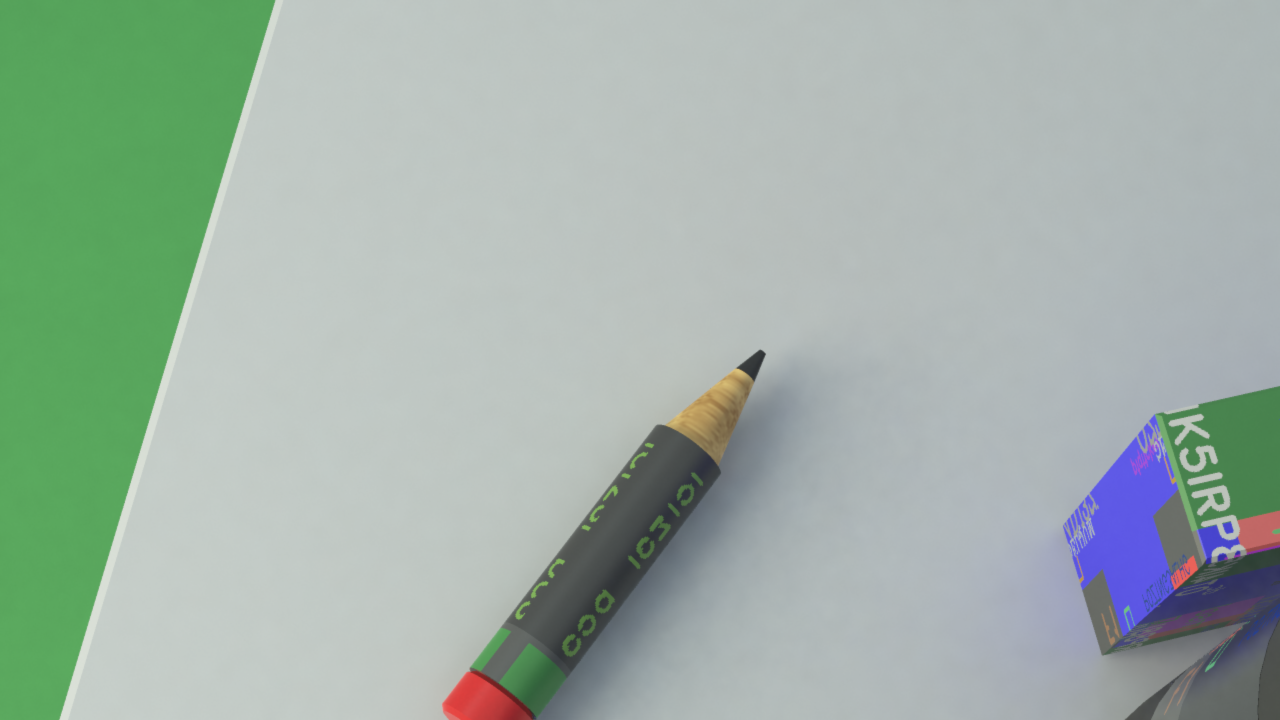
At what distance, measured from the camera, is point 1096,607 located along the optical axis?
18.56 inches

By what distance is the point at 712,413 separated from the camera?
0.474 m

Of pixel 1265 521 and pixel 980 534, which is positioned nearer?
pixel 1265 521

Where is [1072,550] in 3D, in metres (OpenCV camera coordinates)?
(0.084, 0.037, 0.479)

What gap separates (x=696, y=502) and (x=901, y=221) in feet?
0.250

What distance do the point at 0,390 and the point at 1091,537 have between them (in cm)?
93.9

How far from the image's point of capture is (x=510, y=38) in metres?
0.511

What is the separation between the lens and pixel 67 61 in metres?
1.364

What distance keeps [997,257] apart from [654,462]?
87 mm

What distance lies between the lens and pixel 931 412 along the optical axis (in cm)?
49.0

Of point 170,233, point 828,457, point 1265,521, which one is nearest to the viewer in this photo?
point 1265,521

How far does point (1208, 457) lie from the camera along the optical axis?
0.409 meters

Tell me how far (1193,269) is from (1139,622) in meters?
0.089

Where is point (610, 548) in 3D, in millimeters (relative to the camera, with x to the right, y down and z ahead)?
(-6, 35, 462)

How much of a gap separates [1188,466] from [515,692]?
0.130 m

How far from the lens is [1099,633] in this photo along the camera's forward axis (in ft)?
1.552

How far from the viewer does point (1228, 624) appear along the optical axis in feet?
1.561

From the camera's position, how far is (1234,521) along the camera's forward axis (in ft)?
1.331

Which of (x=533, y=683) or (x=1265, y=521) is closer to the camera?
(x=1265, y=521)

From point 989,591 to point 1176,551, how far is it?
0.223 feet

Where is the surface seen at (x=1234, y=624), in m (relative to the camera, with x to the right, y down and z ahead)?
(0.115, 0.051, 0.478)

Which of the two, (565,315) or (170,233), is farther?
(170,233)

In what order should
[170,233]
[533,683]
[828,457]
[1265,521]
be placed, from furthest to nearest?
1. [170,233]
2. [828,457]
3. [533,683]
4. [1265,521]
